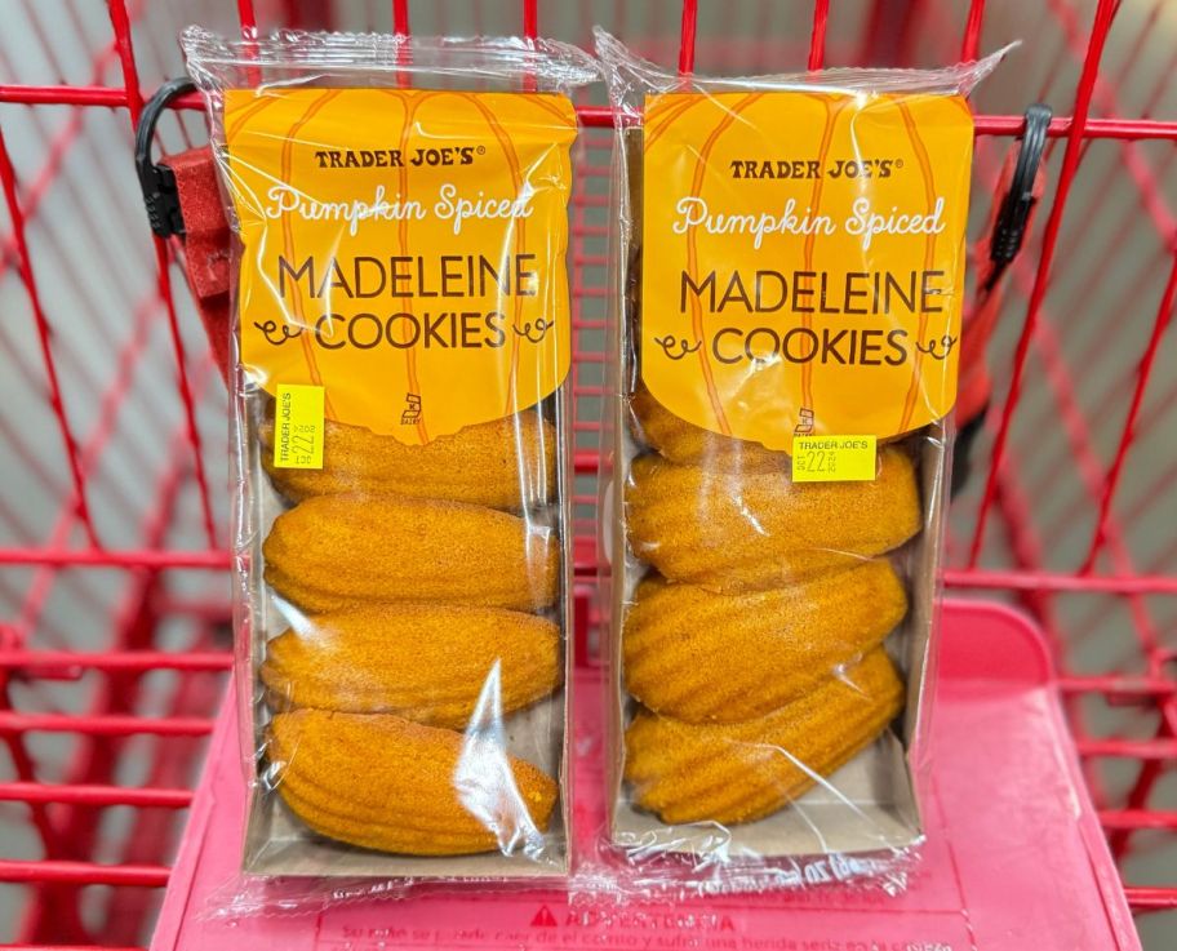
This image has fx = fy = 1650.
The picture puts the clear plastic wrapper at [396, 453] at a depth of 43 cm.
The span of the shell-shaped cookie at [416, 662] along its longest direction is 8 cm.
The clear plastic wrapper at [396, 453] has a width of 9 cm.
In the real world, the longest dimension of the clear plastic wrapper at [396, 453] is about 22 cm.
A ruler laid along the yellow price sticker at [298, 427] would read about 2 cm.
